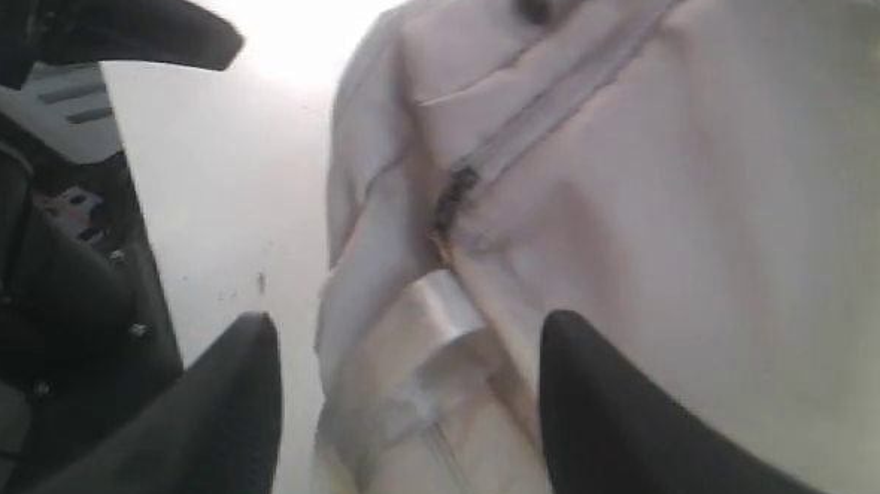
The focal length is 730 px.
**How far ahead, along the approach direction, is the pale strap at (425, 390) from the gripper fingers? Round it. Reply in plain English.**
The pale strap at (425, 390): 6 inches.

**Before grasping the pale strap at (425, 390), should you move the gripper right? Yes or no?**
yes

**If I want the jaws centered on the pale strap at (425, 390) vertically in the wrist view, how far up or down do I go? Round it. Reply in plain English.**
Looks like 5 inches down.

